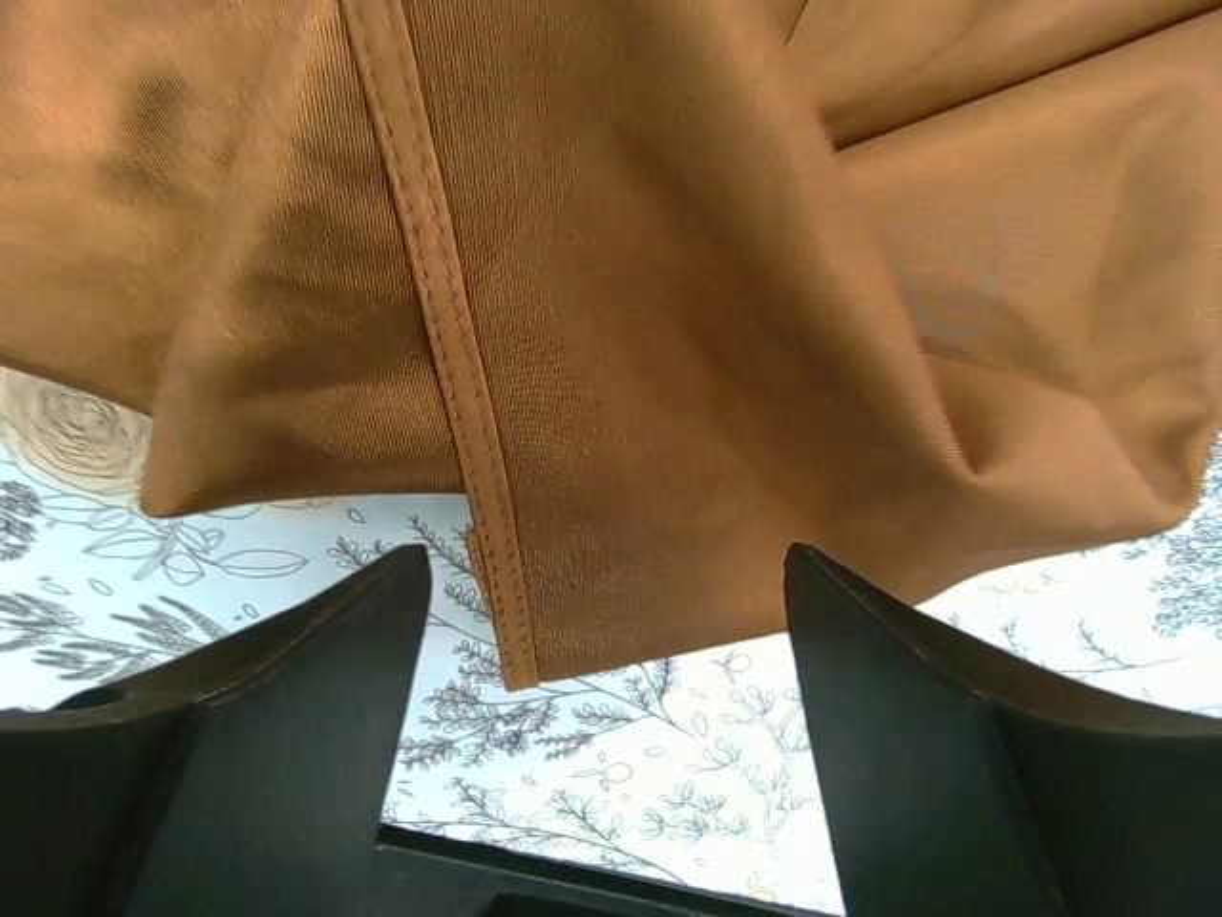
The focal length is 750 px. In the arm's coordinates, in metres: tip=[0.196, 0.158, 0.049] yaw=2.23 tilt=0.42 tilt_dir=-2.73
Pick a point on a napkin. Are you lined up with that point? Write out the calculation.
Napkin: at (629, 287)
Spot straight below the gripper: (598, 529)
Gap right in the picture ≈ 0.005 m
Gap up in the picture ≈ 0.053 m
Picture right, in the arm's axes = (cos(yaw), sin(yaw)) = (cos(2.23), sin(2.23)) = (-0.612, 0.790)
Picture up, in the arm's axes = (-sin(yaw), cos(yaw)) = (-0.790, -0.612)
Move = gap right * picture right + gap up * picture up = 0.005 * (-0.612, 0.790) + 0.053 * (-0.790, -0.612) = (-0.045, -0.028) m
New position = tip + move = (0.196, 0.158) + (-0.045, -0.028) = (0.151, 0.130) m
Distance to move = sqrt((-0.045)^2 + (-0.028)^2) = 0.053 m
Lined up (within 0.02 m)? 0.053 >= 0.02, so no
